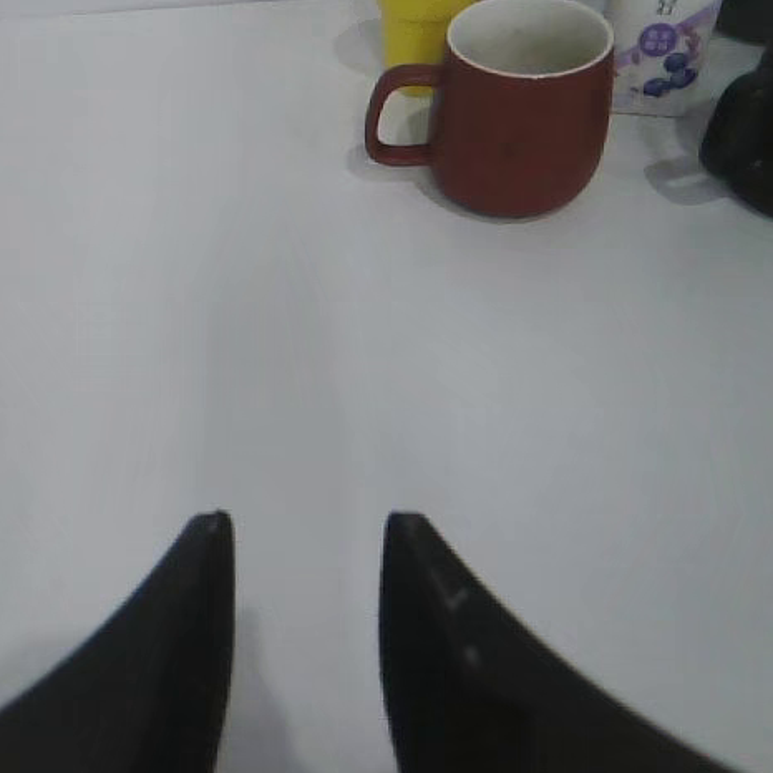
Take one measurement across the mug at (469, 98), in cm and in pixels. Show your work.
Real size ≈ 11.3 cm
Endpoints: (377, 85), (607, 118)
Apparent size = √((607 − 377)² + (118 − 85)²) = 232 px
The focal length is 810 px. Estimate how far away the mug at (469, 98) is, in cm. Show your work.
Distance from the camera = focal length × real size ÷ apparent size = 810 × 11.3 ÷ 232 = 39.5 cm
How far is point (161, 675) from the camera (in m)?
0.076
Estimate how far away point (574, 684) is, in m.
0.077
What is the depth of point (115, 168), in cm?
48.5
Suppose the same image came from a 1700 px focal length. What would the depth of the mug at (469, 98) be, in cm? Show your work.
Distance from the camera = focal length × real size ÷ apparent size = 1700 × 11.3 ÷ 232 = 82.8 cm
